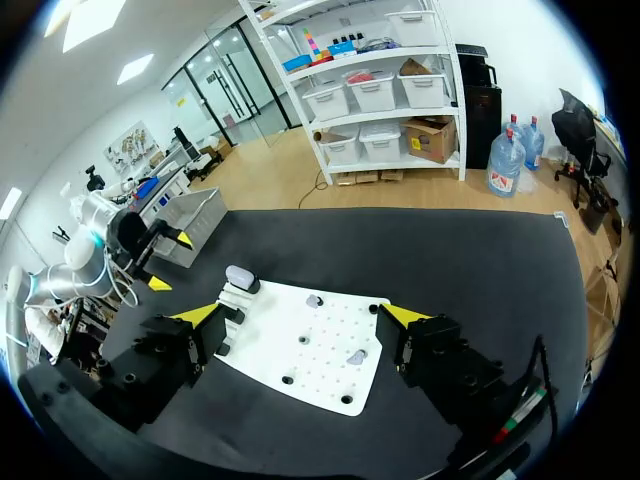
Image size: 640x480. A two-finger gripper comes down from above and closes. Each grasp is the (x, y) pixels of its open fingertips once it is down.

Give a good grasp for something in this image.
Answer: [[239, 295], [253, 271]]

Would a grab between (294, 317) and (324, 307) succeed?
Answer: No

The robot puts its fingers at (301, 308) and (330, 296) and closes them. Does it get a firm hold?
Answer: Yes

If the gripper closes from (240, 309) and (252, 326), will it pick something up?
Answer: Yes

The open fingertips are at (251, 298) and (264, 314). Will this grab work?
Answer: No

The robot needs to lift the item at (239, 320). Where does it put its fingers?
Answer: [[229, 332], [257, 307]]

